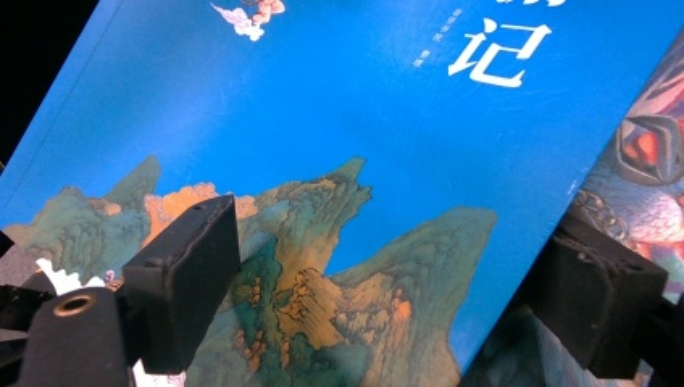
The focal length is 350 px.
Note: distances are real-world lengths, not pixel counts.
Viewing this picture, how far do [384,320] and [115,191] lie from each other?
120mm

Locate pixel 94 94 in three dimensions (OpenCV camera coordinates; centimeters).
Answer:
(-11.8, -4.7, 16.7)

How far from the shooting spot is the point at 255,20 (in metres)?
0.144

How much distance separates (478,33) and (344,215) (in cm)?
6.2

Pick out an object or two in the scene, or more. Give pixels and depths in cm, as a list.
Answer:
- red book (644, 176): 10.5 cm
- painted cover (363, 121): 10.0 cm

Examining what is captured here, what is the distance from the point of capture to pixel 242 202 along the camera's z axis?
0.109 meters

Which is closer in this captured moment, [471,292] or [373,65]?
[471,292]

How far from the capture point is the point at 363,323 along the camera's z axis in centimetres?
8.2

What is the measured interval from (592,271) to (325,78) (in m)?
0.089

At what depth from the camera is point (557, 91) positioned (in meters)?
0.084

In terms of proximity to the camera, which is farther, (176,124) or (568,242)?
(176,124)

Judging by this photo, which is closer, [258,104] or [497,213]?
[497,213]

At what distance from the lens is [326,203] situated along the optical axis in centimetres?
9.6

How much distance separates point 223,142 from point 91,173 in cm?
7.2

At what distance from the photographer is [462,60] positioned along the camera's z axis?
9.5cm

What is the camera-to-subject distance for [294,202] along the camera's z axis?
100mm

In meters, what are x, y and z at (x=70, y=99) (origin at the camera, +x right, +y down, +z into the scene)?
(-0.133, -0.046, 0.170)

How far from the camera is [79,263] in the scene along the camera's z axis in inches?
5.01
